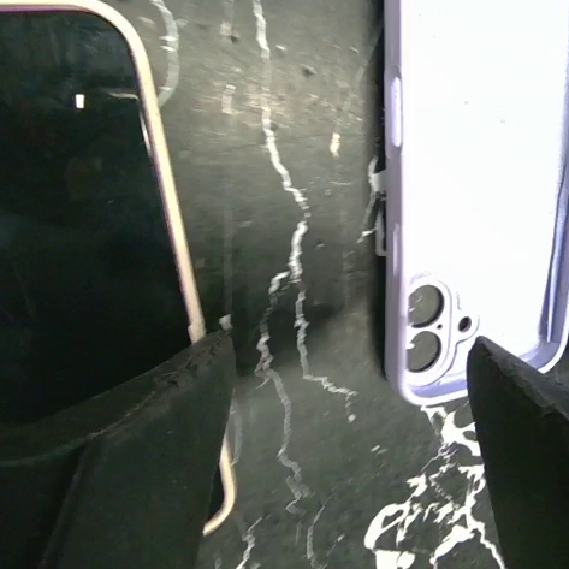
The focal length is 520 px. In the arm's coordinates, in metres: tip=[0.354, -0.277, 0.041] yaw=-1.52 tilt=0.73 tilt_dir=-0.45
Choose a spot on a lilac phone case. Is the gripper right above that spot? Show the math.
Lilac phone case: pixel (491, 52)
Where the gripper would land: (320, 322)
Error right in the picture ≈ 0.058 m
Error up in the picture ≈ 0.085 m
Picture right, in the arm's axes = (cos(yaw), sin(yaw)) = (cos(-1.52), sin(-1.52)) = (0.051, -0.999)
Picture up, in the arm's axes = (-sin(yaw), cos(yaw)) = (0.999, 0.051)
Move = error right · picture right + error up · picture up = 0.058 · (0.051, -0.999) + 0.085 · (0.999, 0.051) = (0.088, -0.054) m
Target = tip + move = (0.354, -0.277) + (0.088, -0.054) = (0.442, -0.331) m
Distance to move = √(0.088² + (-0.054)²) = 0.103 m
Lined up (within 0.02 m)? 0.103 ≥ 0.02, so no
